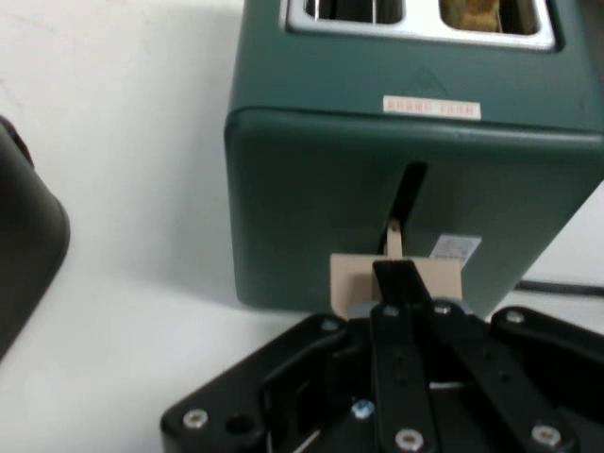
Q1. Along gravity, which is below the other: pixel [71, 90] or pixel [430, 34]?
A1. pixel [71, 90]

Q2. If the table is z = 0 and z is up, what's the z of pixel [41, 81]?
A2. 0.000 metres

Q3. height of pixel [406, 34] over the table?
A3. 0.160 metres

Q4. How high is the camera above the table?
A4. 0.287 metres

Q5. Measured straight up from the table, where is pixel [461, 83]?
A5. 0.159 metres

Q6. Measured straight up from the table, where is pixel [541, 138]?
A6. 0.156 metres

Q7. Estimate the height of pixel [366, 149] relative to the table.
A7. 0.150 metres

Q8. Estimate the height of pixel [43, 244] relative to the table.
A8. 0.029 metres

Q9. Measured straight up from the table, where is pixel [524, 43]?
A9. 0.159 metres

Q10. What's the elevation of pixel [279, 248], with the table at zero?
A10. 0.079 metres

